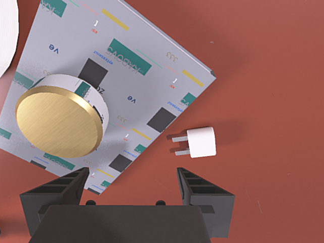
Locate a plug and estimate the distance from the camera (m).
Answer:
(197, 142), 0.248 m

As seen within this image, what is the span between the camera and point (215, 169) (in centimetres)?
30.0

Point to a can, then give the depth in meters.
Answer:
(63, 116), 0.190 meters

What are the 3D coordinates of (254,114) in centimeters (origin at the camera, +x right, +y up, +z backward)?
(10.2, 0.8, -24.8)

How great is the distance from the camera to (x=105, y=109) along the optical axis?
215mm

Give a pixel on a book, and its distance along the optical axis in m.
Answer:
(116,70), 0.201 m

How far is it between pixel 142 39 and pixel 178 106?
0.247ft

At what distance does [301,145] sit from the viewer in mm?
272

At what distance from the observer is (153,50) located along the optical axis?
0.625ft

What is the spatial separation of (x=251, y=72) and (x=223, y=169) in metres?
0.139

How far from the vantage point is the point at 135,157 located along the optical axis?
0.874ft

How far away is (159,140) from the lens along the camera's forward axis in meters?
0.273

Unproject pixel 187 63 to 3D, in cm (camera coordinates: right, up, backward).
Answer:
(2.3, 5.2, -19.7)

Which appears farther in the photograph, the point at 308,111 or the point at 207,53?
the point at 308,111

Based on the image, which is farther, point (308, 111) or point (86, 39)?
point (308, 111)

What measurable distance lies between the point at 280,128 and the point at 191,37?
14.9cm

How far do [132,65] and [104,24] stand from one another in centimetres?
4.2

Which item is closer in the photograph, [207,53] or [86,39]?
[86,39]

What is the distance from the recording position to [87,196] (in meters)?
0.344

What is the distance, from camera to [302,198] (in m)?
0.329
